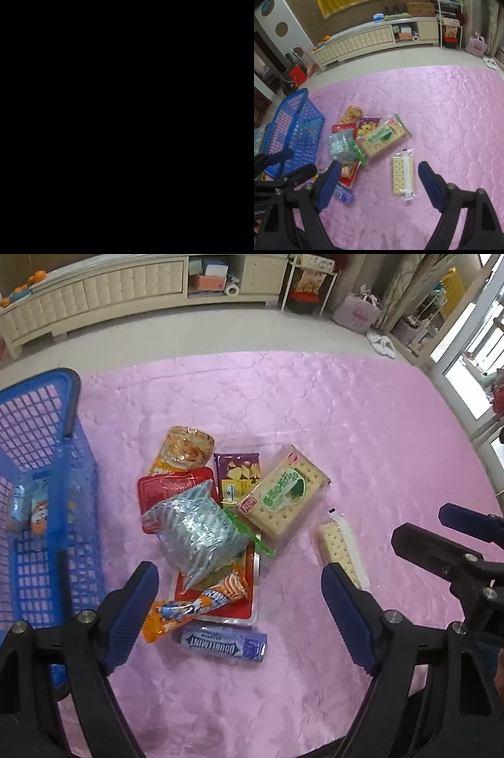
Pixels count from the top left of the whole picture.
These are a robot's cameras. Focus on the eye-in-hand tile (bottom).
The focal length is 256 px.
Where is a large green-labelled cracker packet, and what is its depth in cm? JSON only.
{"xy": [283, 493], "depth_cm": 25.0}
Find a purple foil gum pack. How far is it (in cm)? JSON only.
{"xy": [224, 644], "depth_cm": 18.8}
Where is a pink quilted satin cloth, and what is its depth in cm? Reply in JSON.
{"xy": [381, 449], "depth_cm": 31.8}
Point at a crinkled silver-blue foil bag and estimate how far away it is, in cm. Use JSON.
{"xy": [199, 537], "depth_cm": 20.2}
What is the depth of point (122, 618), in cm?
7.3
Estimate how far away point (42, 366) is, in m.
0.886
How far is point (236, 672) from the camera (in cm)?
19.2
